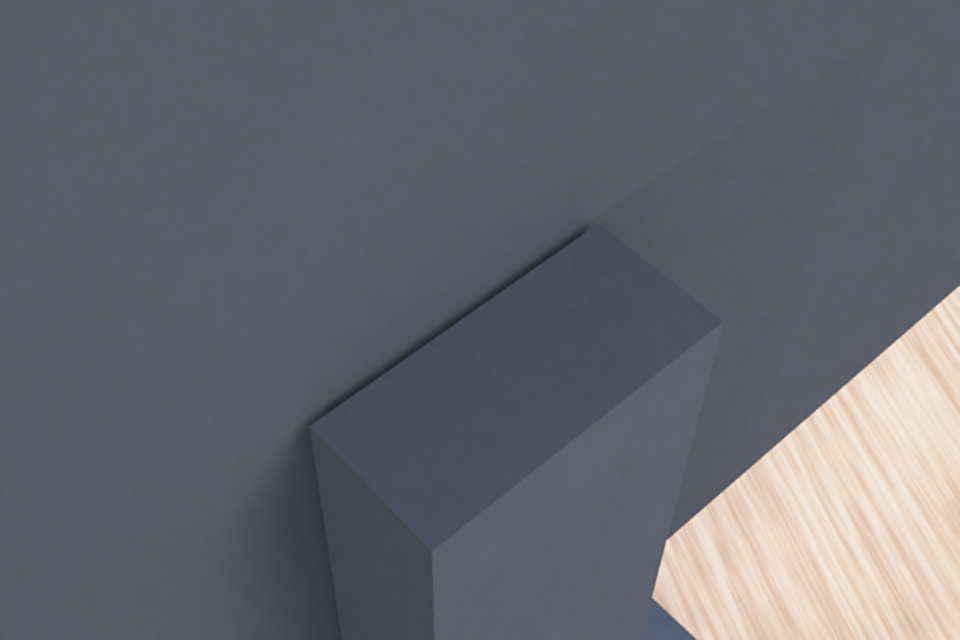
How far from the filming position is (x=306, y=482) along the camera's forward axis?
0.192 m

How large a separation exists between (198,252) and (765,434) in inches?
9.22

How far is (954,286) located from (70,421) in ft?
1.021

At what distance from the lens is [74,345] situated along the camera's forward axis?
0.456 feet

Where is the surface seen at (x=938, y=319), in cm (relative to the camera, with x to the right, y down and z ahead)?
(18.7, 0.0, 55.0)

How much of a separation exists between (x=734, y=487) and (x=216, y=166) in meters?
0.390

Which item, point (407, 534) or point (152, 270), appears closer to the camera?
point (152, 270)

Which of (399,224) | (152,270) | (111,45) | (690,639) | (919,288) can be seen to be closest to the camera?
(111,45)

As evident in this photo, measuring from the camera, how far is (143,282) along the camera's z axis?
0.140m

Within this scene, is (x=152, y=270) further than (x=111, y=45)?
Yes

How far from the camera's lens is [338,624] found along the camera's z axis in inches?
9.11

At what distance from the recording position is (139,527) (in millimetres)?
169

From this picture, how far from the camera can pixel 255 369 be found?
6.50 inches

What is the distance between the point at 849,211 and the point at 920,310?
11.1 centimetres

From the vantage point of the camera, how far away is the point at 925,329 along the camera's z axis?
1.793 ft

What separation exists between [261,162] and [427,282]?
4.4cm

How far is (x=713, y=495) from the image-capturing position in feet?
1.152

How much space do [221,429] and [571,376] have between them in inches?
1.91

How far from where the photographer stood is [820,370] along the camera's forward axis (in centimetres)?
34.9

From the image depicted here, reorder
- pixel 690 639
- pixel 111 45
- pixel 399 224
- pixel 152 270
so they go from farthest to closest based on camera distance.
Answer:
pixel 690 639, pixel 399 224, pixel 152 270, pixel 111 45

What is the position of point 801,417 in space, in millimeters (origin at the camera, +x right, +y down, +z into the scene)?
(87, 26, 365)

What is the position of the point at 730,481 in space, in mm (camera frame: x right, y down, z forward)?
(66, 43, 355)
